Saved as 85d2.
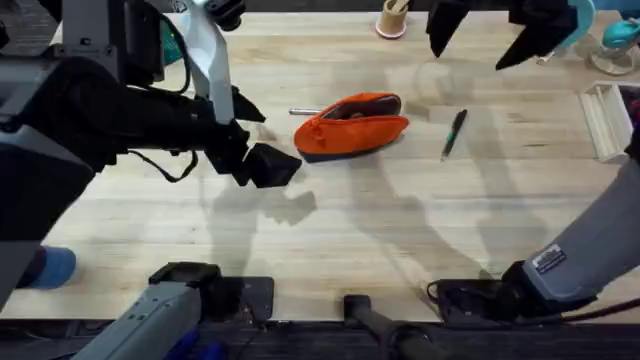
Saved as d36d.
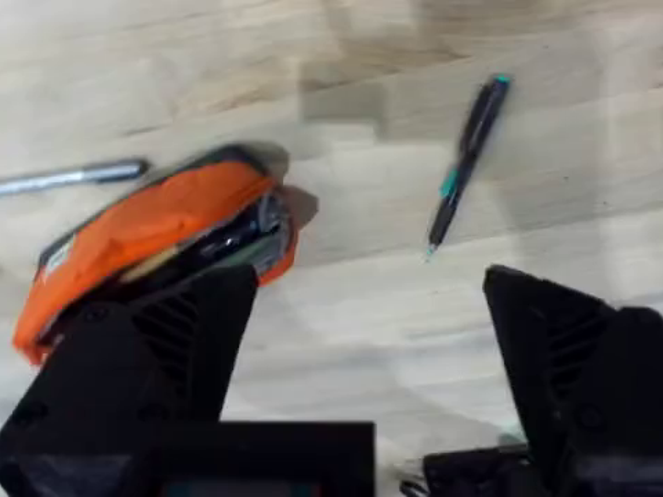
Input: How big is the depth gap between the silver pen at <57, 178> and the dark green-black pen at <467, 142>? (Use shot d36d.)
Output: 5.7 cm.
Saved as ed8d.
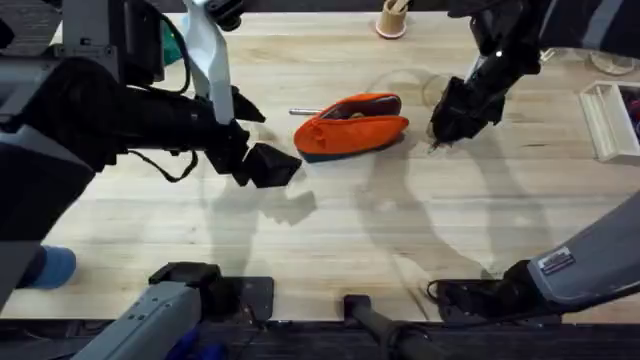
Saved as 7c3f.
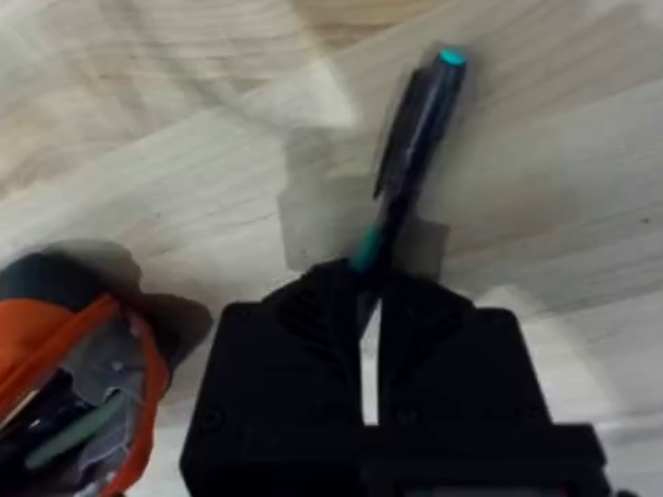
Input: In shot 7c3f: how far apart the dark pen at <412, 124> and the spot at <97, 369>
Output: 15.0 cm.
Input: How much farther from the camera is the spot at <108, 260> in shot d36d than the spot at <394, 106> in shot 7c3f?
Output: 15.6 cm.
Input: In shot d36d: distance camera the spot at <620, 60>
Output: 30.5 cm.
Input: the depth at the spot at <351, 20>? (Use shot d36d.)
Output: 31.4 cm.
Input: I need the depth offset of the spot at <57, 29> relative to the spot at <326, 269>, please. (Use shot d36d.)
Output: -7.4 cm.
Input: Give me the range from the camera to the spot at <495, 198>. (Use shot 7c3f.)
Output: 17.4 cm.
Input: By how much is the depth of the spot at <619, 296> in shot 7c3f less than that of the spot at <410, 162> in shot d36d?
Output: 16.1 cm.
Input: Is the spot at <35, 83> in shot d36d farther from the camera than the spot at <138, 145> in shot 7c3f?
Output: Yes.
